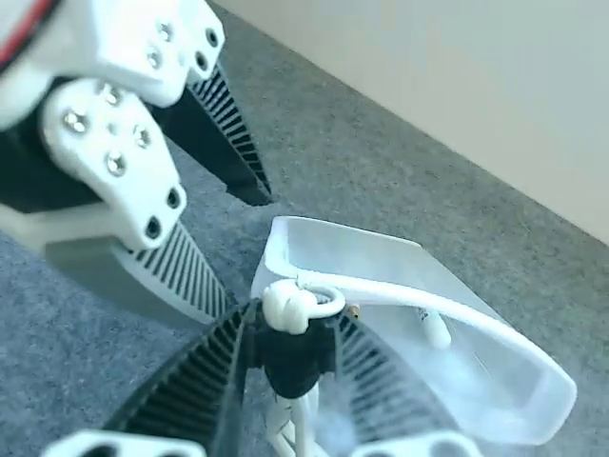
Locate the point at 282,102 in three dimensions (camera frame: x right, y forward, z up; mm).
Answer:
(-40, 497, 147)

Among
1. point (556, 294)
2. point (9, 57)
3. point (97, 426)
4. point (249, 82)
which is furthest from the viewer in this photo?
point (249, 82)

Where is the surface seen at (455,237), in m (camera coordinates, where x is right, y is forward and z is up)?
(0.135, 0.417, -0.008)

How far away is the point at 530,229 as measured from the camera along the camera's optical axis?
1.511 ft

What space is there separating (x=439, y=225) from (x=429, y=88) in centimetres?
18.6

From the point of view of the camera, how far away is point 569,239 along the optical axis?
1.537 ft

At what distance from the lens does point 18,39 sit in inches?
3.12

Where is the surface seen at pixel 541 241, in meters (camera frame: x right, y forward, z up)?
(0.237, 0.453, -0.013)

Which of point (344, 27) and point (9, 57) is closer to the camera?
point (9, 57)

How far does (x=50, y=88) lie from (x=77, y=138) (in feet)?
0.034

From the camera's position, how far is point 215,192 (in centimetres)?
37.1

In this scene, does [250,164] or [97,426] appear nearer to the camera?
[250,164]

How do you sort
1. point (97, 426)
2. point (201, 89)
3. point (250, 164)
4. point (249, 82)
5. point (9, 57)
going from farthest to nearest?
point (249, 82)
point (97, 426)
point (250, 164)
point (201, 89)
point (9, 57)

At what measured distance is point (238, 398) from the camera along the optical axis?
0.095 m

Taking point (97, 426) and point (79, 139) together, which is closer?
point (79, 139)

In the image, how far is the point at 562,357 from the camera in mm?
350

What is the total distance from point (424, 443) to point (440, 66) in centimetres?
49.1

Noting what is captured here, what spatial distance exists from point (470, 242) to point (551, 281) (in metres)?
0.083

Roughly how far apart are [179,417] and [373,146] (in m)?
0.435

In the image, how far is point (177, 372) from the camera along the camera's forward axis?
0.092 metres

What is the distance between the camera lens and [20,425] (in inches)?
8.66

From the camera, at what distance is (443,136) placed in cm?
52.9

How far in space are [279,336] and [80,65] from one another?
7.6 cm
